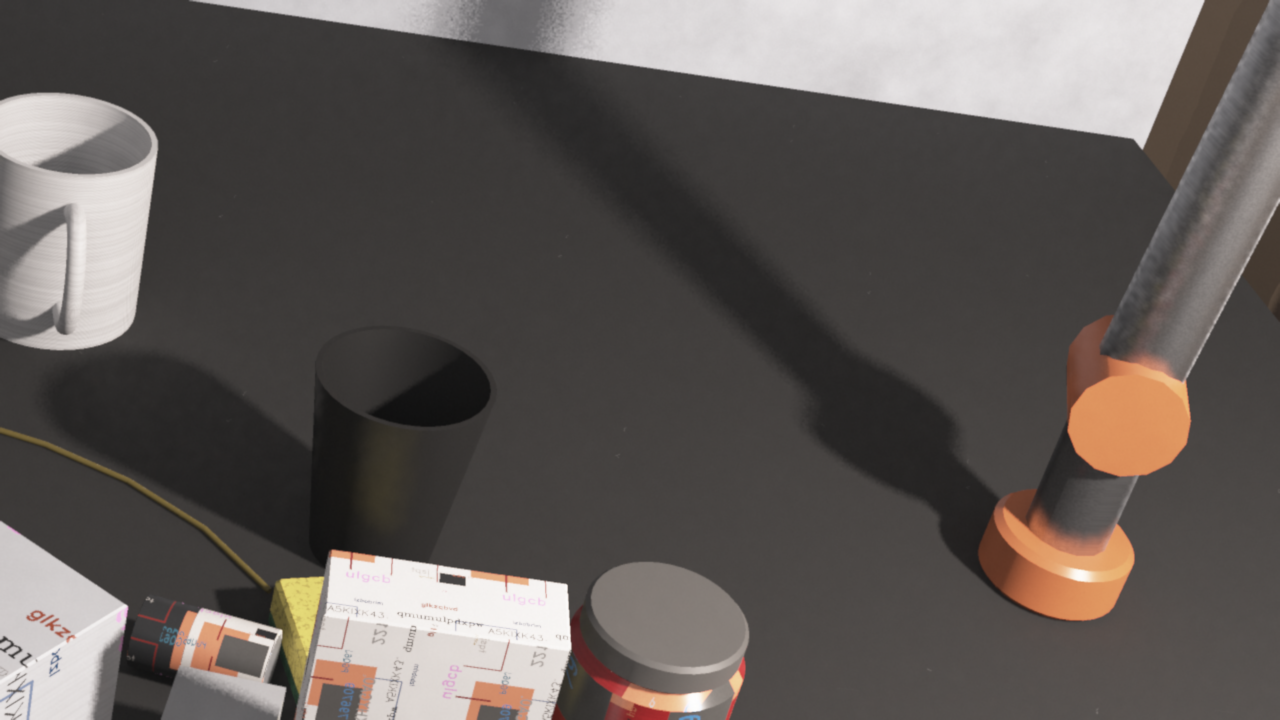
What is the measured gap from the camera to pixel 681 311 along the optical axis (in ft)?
4.312

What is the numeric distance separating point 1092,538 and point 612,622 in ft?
1.187

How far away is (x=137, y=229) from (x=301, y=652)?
0.297 metres

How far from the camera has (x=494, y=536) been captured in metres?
1.072

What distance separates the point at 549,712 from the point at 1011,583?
434 mm

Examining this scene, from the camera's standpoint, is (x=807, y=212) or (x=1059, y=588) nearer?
(x=1059, y=588)

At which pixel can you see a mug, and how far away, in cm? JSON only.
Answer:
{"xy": [71, 218], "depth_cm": 105.6}

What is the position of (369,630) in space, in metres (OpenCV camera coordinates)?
(-0.096, 0.096, 0.738)

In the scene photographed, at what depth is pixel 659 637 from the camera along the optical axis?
0.864 meters

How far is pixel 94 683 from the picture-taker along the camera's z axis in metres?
0.776

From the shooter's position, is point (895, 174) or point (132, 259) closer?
point (132, 259)

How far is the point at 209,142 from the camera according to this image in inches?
53.13

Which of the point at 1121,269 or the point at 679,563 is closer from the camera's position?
the point at 679,563

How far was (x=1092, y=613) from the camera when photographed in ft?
3.708

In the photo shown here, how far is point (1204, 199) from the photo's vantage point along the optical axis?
101.7cm

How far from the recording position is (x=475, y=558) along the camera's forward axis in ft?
3.454

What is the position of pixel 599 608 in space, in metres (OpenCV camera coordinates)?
(-0.017, 0.104, 0.870)

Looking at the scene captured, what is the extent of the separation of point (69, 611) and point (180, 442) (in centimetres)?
32.0

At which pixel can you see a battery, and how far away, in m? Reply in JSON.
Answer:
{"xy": [201, 642], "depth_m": 0.909}
